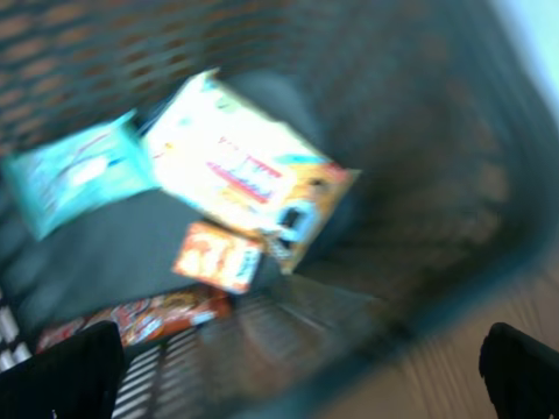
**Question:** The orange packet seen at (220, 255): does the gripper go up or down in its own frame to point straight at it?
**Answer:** down

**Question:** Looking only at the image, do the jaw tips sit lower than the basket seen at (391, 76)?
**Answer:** Yes

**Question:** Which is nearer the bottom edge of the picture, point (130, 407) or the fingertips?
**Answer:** Point (130, 407)

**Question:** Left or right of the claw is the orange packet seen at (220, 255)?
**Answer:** left

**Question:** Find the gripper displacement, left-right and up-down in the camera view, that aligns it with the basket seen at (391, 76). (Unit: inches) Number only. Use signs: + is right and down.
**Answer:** (+3.1, -1.3)

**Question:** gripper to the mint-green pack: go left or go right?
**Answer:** left

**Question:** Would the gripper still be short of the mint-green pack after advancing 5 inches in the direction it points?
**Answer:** Yes

